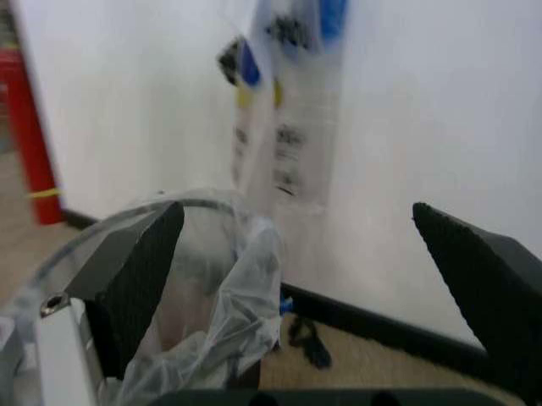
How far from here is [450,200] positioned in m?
0.43

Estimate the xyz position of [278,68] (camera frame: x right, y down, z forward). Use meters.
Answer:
(0.019, -0.183, 0.490)

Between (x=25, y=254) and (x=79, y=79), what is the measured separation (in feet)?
1.42

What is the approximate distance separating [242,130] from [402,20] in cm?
28.9

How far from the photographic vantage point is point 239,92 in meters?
0.51

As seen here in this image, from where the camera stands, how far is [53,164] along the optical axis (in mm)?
908

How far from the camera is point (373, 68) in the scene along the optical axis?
42.9 cm

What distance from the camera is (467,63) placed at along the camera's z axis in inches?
14.84

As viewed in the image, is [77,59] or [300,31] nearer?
[300,31]

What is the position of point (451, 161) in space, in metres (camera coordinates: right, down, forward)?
(0.282, -0.049, 0.416)

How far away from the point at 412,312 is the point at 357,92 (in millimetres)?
317

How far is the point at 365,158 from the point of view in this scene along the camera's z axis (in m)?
0.47

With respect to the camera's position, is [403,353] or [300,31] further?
[403,353]

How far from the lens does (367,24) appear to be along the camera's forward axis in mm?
416

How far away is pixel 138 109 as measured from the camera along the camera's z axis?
26.28 inches

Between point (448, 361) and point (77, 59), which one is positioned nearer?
point (448, 361)

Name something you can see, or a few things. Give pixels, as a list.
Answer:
- garbage bag (246,288)

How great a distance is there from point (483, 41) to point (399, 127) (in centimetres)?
12.9
